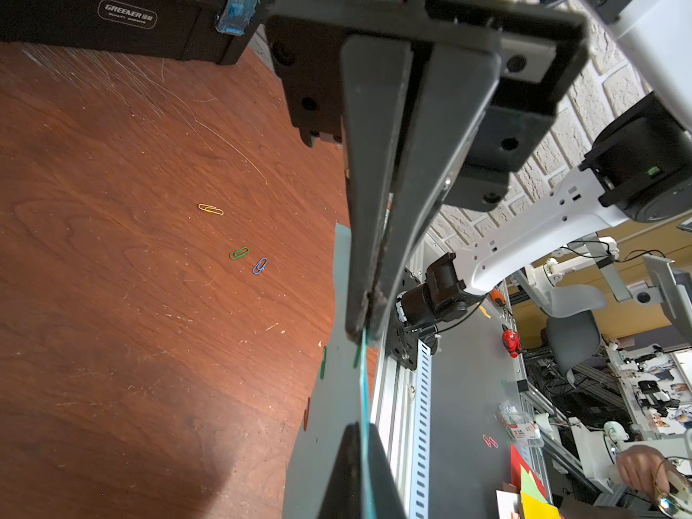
What is the range offset of the yellow paperclip at x=209, y=209 behind the point at x=187, y=321, in cm?
Answer:
6.7cm
Does the point at x=159, y=61 lie farther from the camera than the point at x=89, y=437? (Y/N)
Answer:
Y
How far from the camera would you say the blue paperclip at x=259, y=266 is, in cm?
Answer:
36.9cm
As seen in the photo, which lies farther from the camera: the point at x=412, y=432 or the point at x=207, y=271?
Answer:
the point at x=412, y=432
What distance separates the point at x=207, y=271 from the blue paperclip at x=259, y=266, in cm?
Answer:
6.2cm
Please report the distance between the lens and the point at x=202, y=97. Give it in cm.
Answer:
42.4cm
Compute the depth of the point at x=627, y=66 in camera coordinates. Give it in cm.
Answer:
46.4cm
